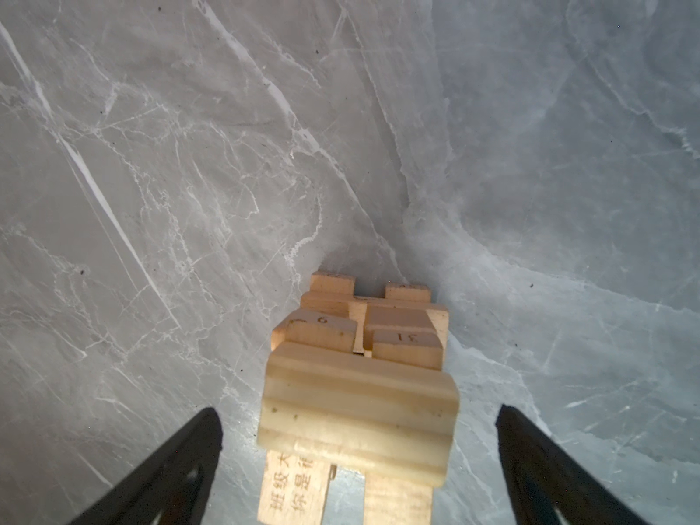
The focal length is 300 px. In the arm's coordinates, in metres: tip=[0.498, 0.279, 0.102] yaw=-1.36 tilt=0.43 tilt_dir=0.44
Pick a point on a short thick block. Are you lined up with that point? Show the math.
Short thick block: pixel (359, 405)
Where the gripper would land: (355, 423)
Gap right in the image ≈ 0.002 m
Gap up in the image ≈ 0.008 m
Image right, in the arm's axes = (cos(yaw), sin(yaw)) = (cos(-1.36), sin(-1.36)) = (0.209, -0.978)
Image up, in the arm's axes = (-sin(yaw), cos(yaw)) = (0.978, 0.209)
Move = gap right * image right + gap up * image up = 0.002 * (0.209, -0.978) + 0.008 * (0.978, 0.209) = (0.008, 0.000) m
New position = tip + move = (0.498, 0.279) + (0.008, 0.000) = (0.506, 0.279) m
Distance to move = sqrt(0.008^2 + 0.000^2) = 0.008 m
Lined up (within 0.02 m)? 0.008 < 0.02, so yes
